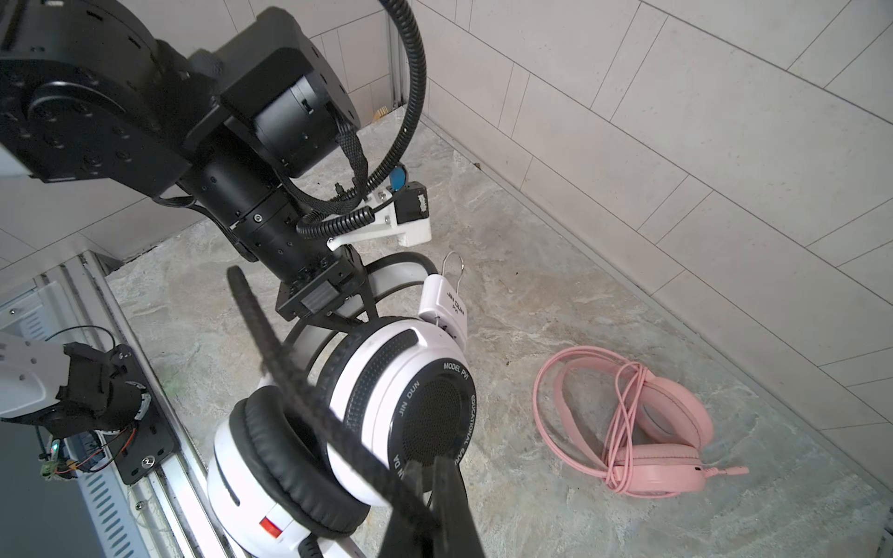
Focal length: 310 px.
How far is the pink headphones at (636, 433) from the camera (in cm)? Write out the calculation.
True size ≈ 16.1 cm
Opposite edges: (607, 485), (668, 379)
Size in pixels = √((668 - 607)² + (485 - 379)²) = 122 px
Depth = focal length × true size / size in pixels = 310 × 16.1 / 122 = 40.9 cm
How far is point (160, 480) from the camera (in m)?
0.437
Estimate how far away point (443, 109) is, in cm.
75.0
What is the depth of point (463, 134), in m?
0.745
